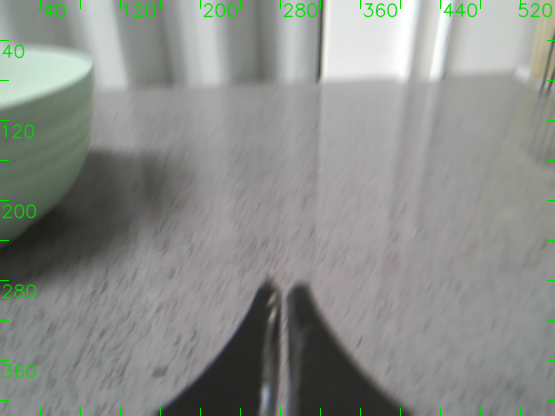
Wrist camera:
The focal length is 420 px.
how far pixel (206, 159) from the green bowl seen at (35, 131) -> 18.2 cm
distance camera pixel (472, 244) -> 26.6 cm
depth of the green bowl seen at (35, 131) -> 21.2 cm
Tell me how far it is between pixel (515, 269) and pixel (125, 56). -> 54.4 cm
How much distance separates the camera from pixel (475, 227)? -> 28.3 cm
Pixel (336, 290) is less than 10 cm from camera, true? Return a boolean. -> false
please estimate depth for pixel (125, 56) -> 58.9 cm
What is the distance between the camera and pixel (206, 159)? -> 38.6 cm
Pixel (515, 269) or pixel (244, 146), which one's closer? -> pixel (515, 269)
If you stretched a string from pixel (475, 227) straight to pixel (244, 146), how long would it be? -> 22.1 cm
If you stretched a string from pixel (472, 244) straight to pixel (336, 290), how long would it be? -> 10.0 cm
